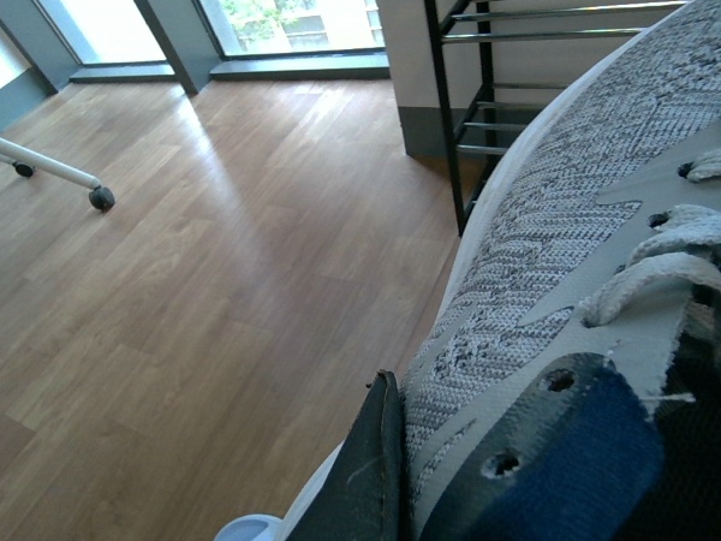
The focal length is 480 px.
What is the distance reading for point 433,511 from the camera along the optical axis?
6.2 centimetres

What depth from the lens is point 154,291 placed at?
39.94 inches

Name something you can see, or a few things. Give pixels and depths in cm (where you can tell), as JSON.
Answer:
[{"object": "white wheeled leg", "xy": [53, 167]}, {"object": "pale blue slipper", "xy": [246, 540]}, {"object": "shoe rack", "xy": [477, 108]}, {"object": "grey sneaker", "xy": [561, 229], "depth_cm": 9.5}]

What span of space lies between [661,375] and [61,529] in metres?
0.890

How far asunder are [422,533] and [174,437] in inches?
31.20

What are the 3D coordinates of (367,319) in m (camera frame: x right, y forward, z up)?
(0.011, 0.807, -0.082)

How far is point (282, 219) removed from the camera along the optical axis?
1.064m

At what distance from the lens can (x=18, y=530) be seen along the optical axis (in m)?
0.721

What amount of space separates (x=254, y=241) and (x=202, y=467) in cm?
48.7

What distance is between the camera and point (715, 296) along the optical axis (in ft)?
0.221

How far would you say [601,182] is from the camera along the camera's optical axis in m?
0.100

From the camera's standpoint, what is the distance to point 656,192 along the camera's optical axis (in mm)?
90

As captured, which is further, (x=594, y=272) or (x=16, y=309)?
(x=16, y=309)

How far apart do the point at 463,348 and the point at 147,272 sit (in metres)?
1.101

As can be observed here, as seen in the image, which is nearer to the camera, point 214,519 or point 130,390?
point 214,519

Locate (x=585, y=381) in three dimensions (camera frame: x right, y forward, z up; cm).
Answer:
(2.9, 6.1, -1.4)

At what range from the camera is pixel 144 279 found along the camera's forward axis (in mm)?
1051

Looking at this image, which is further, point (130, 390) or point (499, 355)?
point (130, 390)
